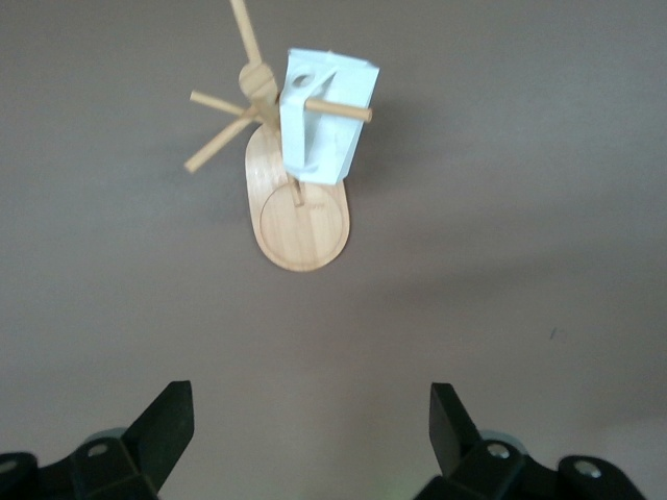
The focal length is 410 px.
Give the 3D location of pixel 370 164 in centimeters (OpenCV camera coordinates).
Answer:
(4.8, -13.0, 57.9)

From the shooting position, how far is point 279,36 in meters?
0.553

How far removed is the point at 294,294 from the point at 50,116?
41.9 centimetres

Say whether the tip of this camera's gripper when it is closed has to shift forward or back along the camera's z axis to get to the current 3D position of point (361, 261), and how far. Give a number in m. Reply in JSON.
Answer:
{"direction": "forward", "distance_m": 0.430}

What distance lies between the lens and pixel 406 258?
0.596m

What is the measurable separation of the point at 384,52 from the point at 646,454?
75.1cm

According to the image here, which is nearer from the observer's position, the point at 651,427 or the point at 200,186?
the point at 200,186

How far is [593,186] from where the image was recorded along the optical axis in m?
0.594

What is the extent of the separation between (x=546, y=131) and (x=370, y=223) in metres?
0.288

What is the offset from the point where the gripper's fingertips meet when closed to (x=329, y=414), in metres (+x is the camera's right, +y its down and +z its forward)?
(0.000, 0.184, 0.457)

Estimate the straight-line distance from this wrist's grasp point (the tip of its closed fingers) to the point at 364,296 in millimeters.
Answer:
439

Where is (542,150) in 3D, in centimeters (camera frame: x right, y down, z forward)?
(30.0, -15.2, 58.5)

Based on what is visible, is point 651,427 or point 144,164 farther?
point 651,427

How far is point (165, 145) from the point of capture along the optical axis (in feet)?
1.850

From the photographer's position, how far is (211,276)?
0.589 metres

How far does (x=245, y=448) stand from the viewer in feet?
2.045

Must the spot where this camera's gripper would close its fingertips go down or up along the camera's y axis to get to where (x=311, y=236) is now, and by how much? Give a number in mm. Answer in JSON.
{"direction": "up", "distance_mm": 87}

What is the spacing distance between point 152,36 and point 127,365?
0.470 metres

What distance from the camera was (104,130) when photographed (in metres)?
0.558

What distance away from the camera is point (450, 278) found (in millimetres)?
602

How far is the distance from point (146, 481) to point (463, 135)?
583mm

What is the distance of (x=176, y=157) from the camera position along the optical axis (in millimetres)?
567

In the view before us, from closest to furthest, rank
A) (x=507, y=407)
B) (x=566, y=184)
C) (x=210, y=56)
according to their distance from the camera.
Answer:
(x=210, y=56) → (x=566, y=184) → (x=507, y=407)

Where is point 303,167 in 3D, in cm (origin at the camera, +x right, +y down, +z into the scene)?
(-2.8, -7.5, 34.8)

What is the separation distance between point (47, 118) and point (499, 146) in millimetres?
637

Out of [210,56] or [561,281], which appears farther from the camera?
[561,281]

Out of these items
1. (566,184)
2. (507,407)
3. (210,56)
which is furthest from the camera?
(507,407)
